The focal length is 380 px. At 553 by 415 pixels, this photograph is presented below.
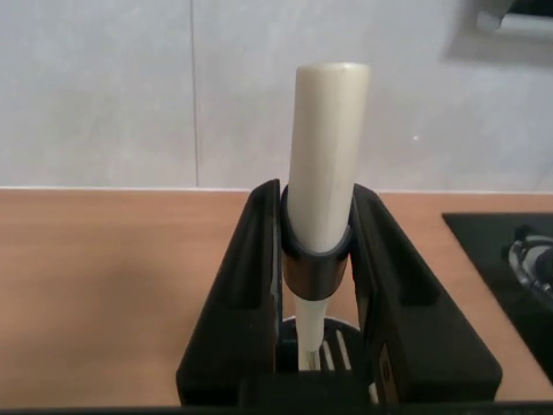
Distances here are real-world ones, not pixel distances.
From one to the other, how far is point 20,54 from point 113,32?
154 millimetres

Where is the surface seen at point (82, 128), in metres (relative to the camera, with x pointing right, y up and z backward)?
(-0.346, 0.141, -0.678)

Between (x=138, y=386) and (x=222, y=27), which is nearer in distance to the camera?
(x=138, y=386)

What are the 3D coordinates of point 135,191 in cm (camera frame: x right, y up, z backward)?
(-27.3, 3.0, -73.6)

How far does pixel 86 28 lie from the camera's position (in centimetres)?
58.5

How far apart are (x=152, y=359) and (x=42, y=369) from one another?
13.0cm

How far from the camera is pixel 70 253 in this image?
600 mm

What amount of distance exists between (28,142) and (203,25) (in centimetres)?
38.1

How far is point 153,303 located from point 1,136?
421 mm

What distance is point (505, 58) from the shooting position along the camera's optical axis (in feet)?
2.029

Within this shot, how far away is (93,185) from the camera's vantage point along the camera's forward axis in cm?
74.1

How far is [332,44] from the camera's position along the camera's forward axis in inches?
24.22

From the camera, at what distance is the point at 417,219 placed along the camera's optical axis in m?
0.692

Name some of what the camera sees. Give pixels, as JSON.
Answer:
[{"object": "cream-coloured utensil", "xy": [324, 150]}]

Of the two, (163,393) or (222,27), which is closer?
(163,393)

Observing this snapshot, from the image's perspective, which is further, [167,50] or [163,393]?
[167,50]

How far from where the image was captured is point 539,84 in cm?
64.7

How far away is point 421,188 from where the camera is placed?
808 mm
